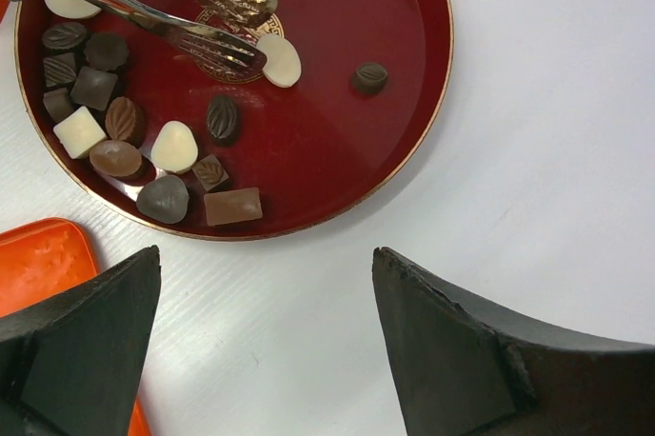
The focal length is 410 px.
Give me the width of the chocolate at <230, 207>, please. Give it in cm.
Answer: 2.1 cm
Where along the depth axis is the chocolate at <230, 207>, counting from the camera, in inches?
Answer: 10.5 in
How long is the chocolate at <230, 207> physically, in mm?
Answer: 35 mm
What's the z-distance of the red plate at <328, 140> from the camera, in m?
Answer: 0.291 m
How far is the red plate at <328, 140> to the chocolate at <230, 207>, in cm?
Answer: 8.5 cm
